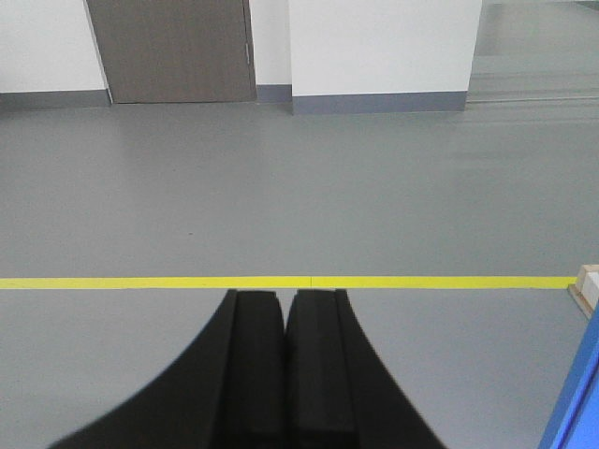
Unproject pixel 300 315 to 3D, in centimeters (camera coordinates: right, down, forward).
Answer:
(0.3, 2.8, 11.4)

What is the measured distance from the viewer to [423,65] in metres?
2.470

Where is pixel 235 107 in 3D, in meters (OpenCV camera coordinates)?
(-0.321, -0.587, 2.815)

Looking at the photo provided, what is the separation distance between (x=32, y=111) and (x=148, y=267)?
1.983m

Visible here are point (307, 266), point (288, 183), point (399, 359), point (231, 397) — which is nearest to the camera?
point (231, 397)

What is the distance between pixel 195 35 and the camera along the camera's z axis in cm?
269.5

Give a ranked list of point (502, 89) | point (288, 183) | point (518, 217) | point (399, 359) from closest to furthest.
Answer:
1. point (399, 359)
2. point (518, 217)
3. point (288, 183)
4. point (502, 89)

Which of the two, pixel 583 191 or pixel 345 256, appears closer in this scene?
pixel 345 256

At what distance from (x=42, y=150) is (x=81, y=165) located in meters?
0.344

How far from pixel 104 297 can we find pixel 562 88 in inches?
103.18

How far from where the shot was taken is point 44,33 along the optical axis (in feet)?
9.027

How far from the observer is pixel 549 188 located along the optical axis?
1832mm

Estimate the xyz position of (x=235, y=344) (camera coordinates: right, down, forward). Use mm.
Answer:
(-12, 33, 105)

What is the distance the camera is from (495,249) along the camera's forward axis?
152.7 cm

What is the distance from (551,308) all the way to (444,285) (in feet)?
0.941

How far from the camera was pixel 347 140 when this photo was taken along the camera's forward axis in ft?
7.583

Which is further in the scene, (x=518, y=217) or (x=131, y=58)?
(x=131, y=58)

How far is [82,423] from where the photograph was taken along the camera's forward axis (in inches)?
40.53

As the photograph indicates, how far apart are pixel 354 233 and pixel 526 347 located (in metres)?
0.653

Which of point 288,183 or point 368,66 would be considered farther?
point 368,66

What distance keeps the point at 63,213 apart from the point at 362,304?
127.7 centimetres

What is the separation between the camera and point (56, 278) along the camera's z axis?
153.2 centimetres

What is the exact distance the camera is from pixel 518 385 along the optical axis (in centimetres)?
108.6
